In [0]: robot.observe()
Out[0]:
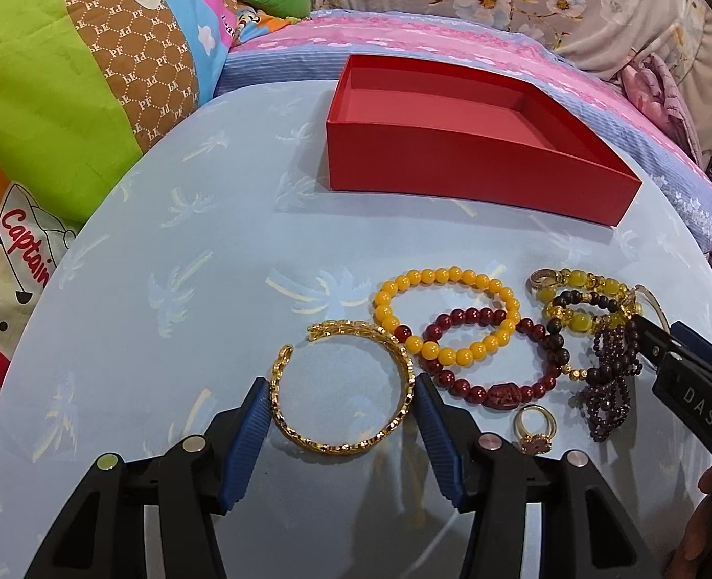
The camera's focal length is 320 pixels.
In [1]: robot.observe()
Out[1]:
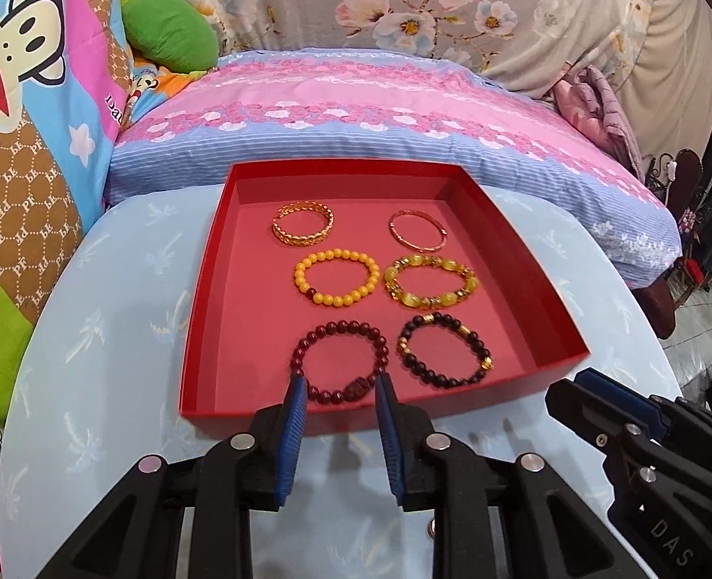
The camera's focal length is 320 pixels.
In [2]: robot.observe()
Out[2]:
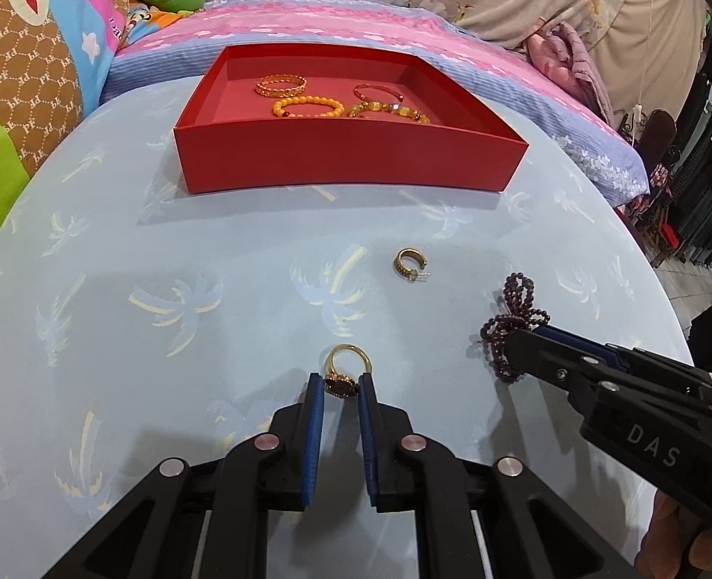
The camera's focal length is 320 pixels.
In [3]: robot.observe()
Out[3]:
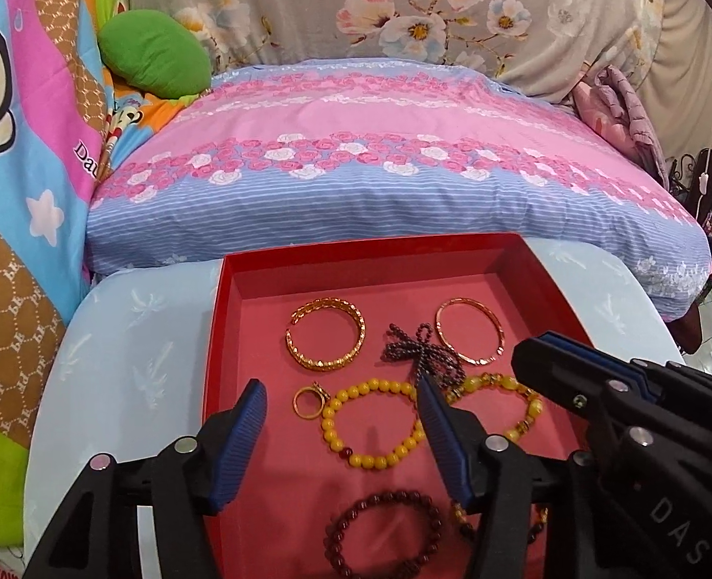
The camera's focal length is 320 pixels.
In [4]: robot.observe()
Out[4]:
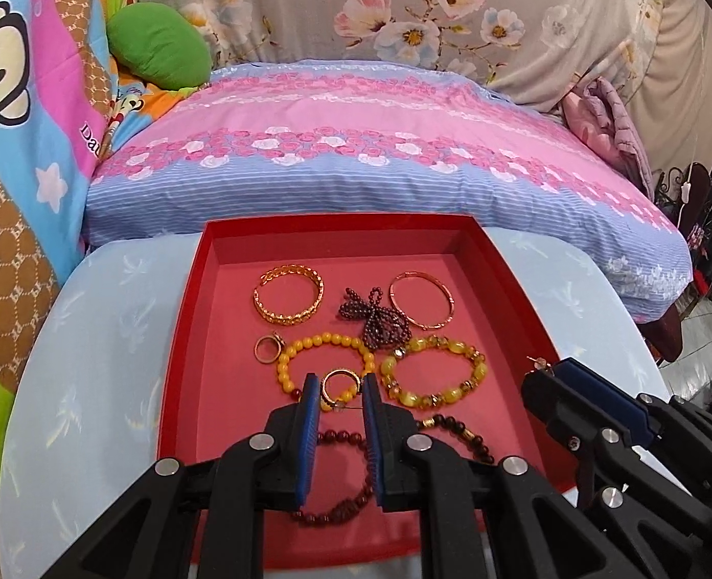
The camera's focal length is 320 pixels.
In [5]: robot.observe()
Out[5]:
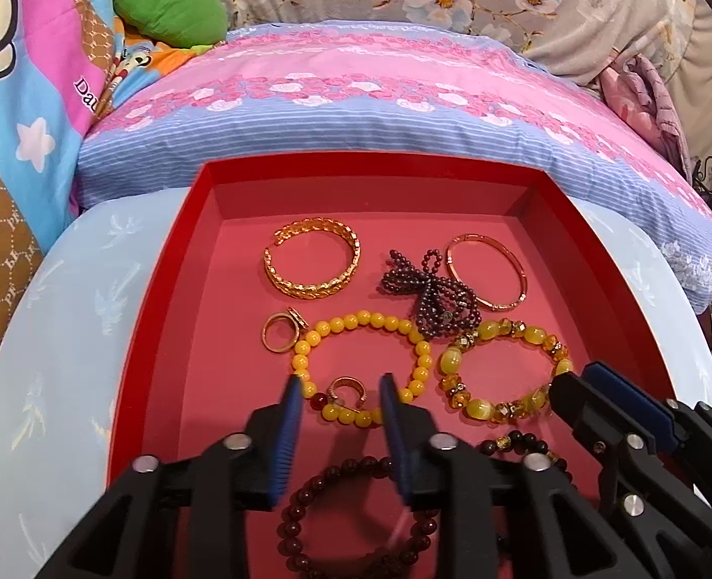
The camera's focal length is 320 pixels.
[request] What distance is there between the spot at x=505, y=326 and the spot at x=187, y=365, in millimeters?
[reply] approx. 171 millimetres
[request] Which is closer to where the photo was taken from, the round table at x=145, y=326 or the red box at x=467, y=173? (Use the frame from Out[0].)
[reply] the round table
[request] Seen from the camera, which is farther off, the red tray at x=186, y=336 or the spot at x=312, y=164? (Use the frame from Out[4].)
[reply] the spot at x=312, y=164
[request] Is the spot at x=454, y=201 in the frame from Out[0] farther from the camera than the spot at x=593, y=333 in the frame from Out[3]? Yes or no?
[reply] no
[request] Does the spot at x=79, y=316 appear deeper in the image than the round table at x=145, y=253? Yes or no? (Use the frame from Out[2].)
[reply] no
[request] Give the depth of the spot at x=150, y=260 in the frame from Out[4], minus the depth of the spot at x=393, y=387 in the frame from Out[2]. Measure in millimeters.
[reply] 138 millimetres
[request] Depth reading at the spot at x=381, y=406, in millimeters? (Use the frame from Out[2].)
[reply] approx. 97 millimetres
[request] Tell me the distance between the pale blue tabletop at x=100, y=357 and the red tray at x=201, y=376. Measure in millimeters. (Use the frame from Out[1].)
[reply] approx. 109 millimetres
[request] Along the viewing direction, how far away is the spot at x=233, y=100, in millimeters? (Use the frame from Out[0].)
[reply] approx. 332 millimetres
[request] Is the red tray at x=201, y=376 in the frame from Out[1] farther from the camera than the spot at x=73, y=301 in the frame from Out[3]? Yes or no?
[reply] no
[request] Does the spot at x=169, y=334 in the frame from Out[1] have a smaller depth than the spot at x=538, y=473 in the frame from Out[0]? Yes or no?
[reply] no
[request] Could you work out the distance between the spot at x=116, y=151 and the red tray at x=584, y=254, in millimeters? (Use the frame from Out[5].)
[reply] approx. 425 millimetres
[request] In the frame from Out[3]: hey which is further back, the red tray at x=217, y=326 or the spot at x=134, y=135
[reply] the spot at x=134, y=135
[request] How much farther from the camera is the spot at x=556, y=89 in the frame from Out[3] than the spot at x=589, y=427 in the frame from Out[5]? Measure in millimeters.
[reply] 705 millimetres
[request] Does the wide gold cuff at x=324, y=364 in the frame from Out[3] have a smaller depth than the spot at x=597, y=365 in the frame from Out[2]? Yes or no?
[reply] no
